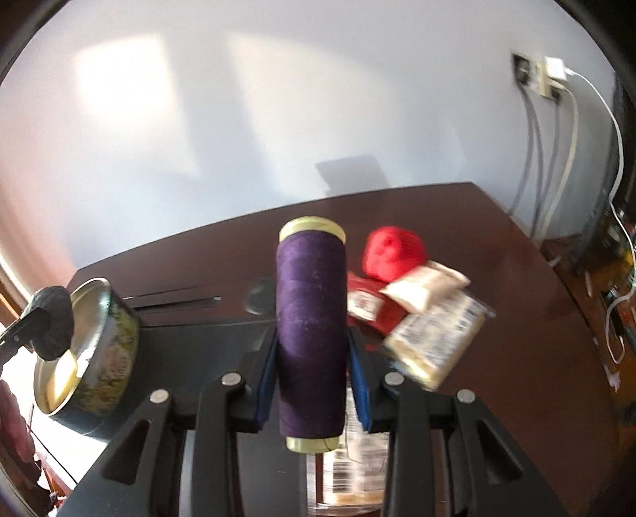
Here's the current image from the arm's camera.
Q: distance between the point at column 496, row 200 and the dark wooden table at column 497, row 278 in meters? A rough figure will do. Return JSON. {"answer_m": 0.34}
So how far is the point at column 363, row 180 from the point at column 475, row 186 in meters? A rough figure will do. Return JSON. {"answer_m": 0.24}
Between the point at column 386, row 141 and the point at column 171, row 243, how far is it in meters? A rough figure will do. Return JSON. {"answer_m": 0.47}
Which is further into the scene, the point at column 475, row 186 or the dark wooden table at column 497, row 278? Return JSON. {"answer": "point at column 475, row 186"}
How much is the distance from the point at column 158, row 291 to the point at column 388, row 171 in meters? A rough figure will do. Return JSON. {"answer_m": 0.46}
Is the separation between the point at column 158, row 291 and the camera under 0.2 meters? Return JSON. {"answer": false}
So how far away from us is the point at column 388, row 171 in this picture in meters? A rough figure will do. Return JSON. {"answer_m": 0.41}
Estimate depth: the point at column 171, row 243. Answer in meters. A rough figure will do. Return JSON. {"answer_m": 0.45}
